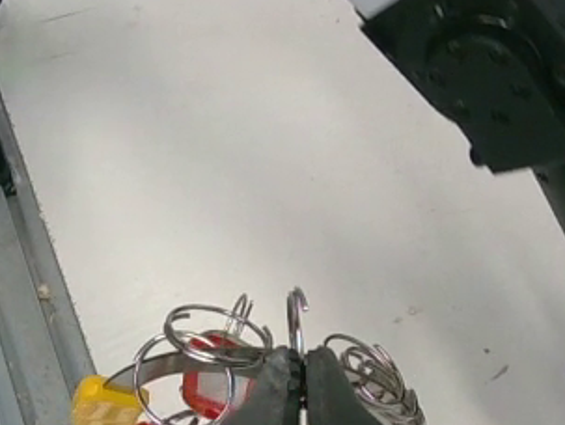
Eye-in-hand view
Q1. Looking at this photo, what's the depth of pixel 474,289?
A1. Approximately 48.2 centimetres.

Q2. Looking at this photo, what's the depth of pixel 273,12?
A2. Approximately 61.5 centimetres.

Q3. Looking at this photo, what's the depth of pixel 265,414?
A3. Approximately 10.1 centimetres.

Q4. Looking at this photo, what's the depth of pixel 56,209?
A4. Approximately 50.4 centimetres.

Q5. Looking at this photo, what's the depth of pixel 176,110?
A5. Approximately 55.5 centimetres.

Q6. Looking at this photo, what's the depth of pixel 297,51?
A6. Approximately 59.2 centimetres.

